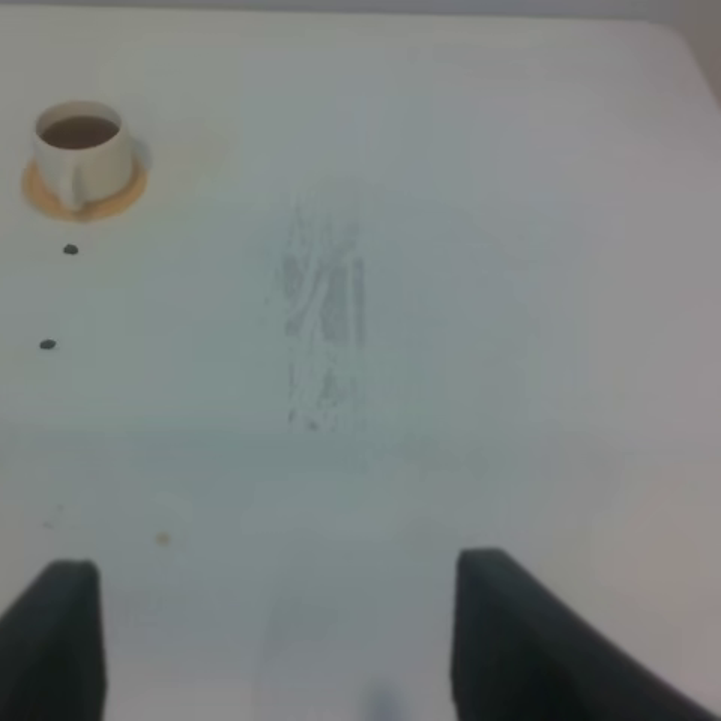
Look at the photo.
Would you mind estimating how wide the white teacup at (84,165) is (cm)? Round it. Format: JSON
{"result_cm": 5}
